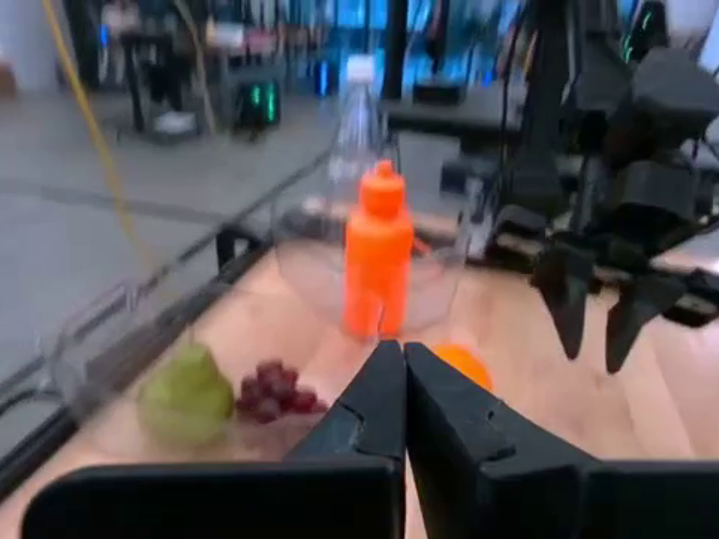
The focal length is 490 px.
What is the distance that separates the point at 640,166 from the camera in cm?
33.2

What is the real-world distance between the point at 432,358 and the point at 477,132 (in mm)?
1016

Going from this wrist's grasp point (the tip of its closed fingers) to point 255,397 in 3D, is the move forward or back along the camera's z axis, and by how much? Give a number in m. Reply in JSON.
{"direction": "forward", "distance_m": 0.293}

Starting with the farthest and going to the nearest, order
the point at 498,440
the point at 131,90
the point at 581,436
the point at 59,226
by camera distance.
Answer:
the point at 131,90, the point at 59,226, the point at 581,436, the point at 498,440

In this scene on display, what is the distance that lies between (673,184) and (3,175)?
13.366ft

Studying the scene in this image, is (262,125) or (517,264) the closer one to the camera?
(517,264)

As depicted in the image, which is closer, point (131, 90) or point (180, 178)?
point (180, 178)

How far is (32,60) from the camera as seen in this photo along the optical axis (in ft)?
16.337

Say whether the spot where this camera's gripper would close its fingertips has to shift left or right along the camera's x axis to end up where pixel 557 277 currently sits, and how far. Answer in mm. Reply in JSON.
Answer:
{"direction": "right", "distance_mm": 142}

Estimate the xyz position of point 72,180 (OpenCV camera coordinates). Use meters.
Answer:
(-1.975, -0.612, 3.312)

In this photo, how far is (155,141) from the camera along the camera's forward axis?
4.239 metres

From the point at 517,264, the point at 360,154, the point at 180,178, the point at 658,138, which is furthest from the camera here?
the point at 180,178

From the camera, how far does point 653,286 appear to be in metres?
0.347

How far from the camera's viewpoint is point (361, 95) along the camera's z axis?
1.776 ft

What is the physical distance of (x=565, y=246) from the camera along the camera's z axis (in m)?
0.359

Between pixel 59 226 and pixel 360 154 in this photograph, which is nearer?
pixel 360 154

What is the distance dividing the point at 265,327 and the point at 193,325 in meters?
0.085

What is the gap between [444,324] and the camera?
0.594m

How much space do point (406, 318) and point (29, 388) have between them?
1.558 metres

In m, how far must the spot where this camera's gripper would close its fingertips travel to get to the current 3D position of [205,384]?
0.318

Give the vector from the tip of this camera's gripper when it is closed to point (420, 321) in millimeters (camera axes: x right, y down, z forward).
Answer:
(63, 42, 472)

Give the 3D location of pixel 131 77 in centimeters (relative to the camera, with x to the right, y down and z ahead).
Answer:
(-197.7, -166.3, 417.4)

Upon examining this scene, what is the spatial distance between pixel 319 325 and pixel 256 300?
0.100 metres

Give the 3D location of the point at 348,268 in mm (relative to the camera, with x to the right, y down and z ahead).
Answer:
(-13, -1, 535)

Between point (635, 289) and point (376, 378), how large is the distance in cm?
33.6

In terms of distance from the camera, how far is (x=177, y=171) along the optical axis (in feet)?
11.807

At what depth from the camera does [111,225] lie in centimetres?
272.8
